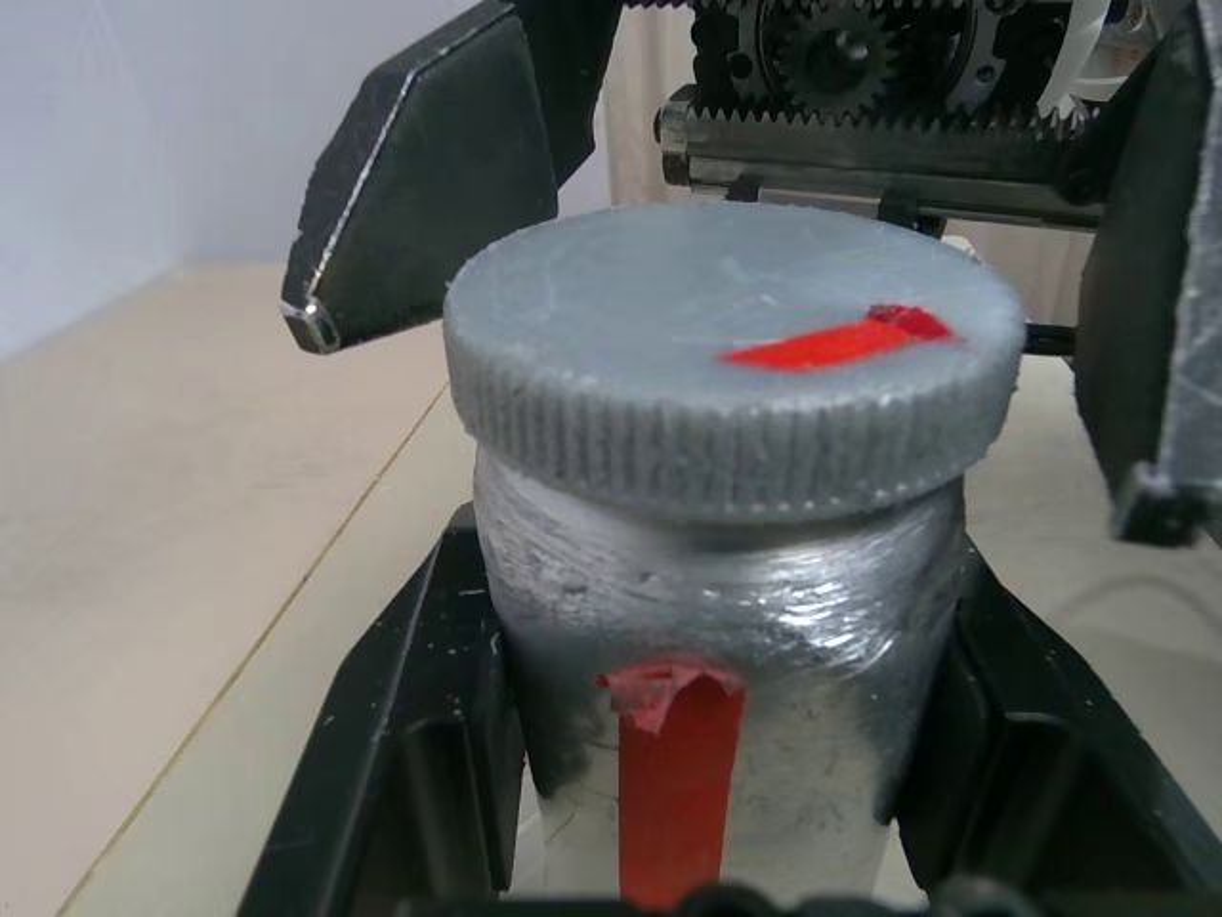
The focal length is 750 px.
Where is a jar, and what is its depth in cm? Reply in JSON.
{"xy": [728, 535], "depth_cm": 5.3}
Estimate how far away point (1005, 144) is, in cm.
9.3
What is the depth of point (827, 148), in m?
0.105
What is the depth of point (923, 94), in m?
0.098
